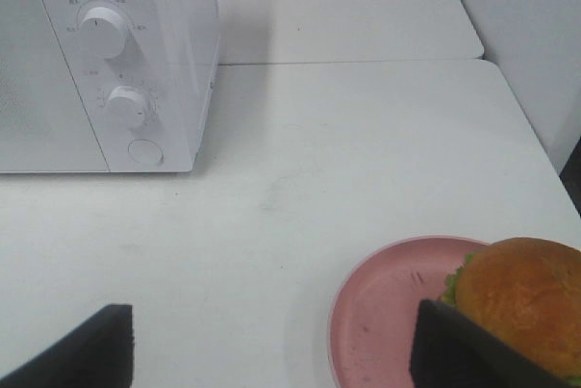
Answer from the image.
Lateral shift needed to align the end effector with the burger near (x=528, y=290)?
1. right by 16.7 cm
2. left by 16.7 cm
1. right by 16.7 cm
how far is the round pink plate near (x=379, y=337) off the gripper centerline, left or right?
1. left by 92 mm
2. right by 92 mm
2. right by 92 mm
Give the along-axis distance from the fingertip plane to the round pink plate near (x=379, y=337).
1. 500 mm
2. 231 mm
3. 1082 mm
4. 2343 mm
2. 231 mm
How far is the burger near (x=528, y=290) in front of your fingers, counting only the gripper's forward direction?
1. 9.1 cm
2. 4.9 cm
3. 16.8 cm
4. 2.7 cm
3. 16.8 cm
